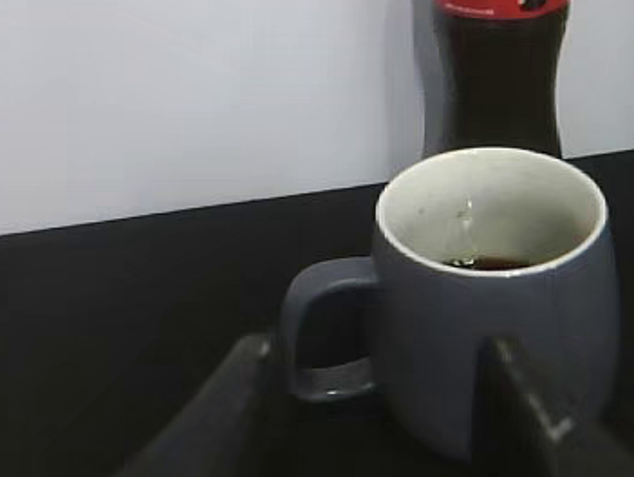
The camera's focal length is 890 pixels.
Operator: Depth estimate for the spot at pixel (261, 20), please. I need it in m.
Robot: ~0.432 m
Operator: I want to know how far the gray cup at (492, 289) is from the camera. I need it in m.
Robot: ~0.277 m
